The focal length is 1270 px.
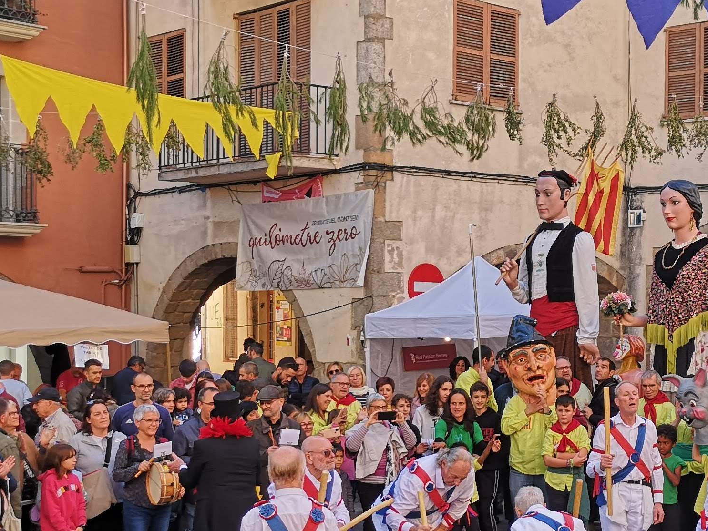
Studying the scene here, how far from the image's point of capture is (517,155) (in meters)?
20.0

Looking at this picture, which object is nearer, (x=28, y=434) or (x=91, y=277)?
(x=28, y=434)

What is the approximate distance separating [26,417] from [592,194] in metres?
6.83

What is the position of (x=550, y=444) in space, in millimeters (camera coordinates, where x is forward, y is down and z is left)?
(8458, 1212, -1330)

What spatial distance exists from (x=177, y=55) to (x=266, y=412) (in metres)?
12.9

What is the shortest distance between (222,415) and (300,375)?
18.4ft

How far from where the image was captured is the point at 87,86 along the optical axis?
1320 centimetres

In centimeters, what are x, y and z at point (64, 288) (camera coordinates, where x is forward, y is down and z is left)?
(2269, 42, 496)

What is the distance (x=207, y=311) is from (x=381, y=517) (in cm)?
1675

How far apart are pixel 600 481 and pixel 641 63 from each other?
13.6 metres

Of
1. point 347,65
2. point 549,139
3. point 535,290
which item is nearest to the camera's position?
point 535,290

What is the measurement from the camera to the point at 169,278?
22.5 m

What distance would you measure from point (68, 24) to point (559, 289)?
1581cm

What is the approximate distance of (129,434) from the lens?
403 inches

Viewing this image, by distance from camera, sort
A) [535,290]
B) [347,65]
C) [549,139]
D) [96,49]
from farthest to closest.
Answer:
1. [96,49]
2. [347,65]
3. [549,139]
4. [535,290]

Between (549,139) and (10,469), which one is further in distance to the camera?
(549,139)

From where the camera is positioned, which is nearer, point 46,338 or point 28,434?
point 28,434

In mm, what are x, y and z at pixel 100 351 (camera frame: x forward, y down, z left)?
(14450, 965, 2775)

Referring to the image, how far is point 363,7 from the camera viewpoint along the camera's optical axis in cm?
1867

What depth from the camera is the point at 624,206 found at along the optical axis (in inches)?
819

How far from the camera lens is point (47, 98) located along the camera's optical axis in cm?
1316

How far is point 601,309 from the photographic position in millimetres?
12508

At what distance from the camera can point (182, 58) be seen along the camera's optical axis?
2214 cm
